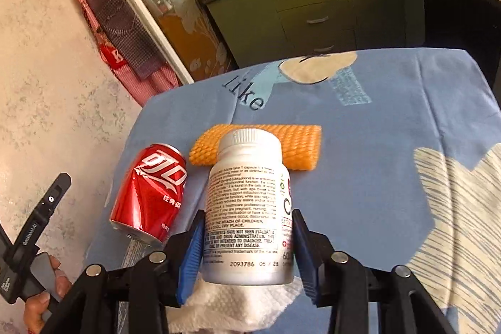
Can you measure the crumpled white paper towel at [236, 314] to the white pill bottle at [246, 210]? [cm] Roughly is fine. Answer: Just about 9 centimeters.
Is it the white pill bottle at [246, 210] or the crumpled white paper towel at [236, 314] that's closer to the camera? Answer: Going with the white pill bottle.
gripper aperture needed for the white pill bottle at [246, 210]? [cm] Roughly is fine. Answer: Approximately 4 centimeters.
